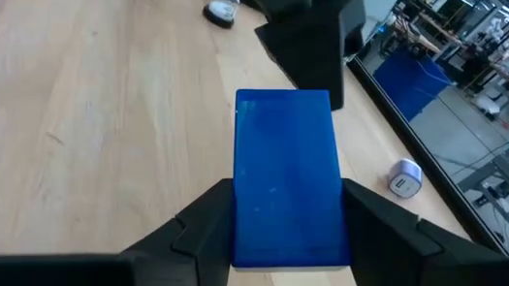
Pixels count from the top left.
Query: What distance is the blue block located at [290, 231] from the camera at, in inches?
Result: 3.6
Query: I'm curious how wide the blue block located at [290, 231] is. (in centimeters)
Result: 3.4
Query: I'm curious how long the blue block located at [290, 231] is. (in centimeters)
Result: 5.8
